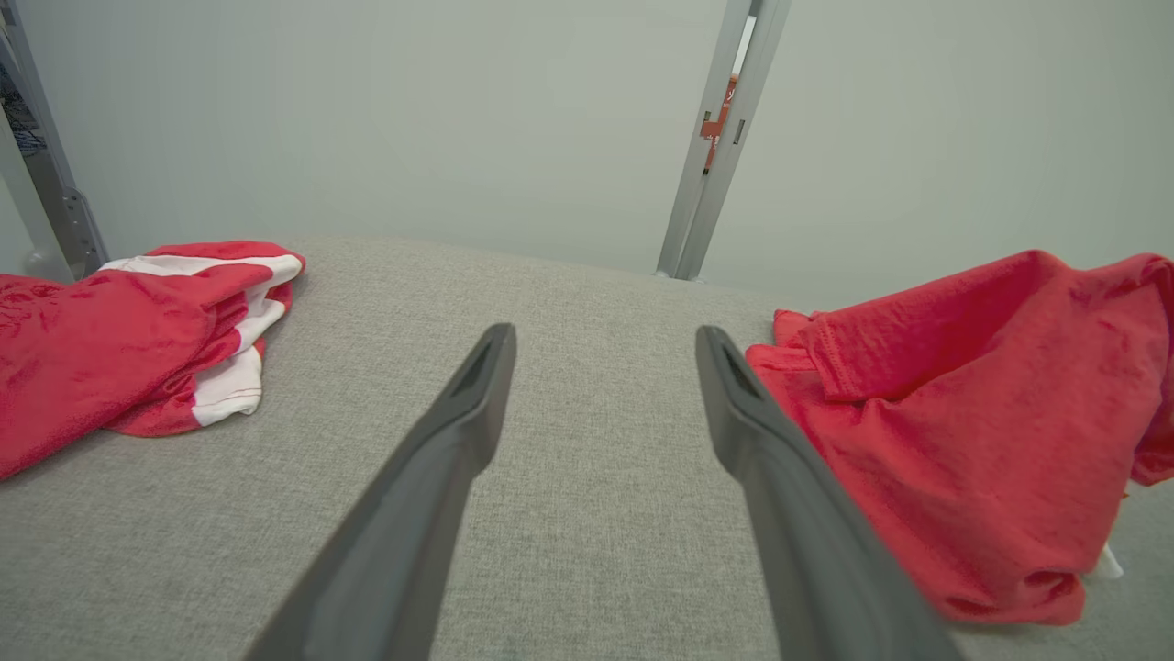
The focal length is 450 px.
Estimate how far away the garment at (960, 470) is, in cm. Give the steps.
Actual span ≈ 16.1 cm
Edges: (960, 274), (960, 619)
Span in pixels = 619 − 274 = 345 px
Distance = focal length × actual span ÷ span in pixels = 450 × 16.1 ÷ 345 = 21.0 cm
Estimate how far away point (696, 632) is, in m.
0.17
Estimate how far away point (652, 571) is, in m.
0.19
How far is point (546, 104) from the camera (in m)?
0.63
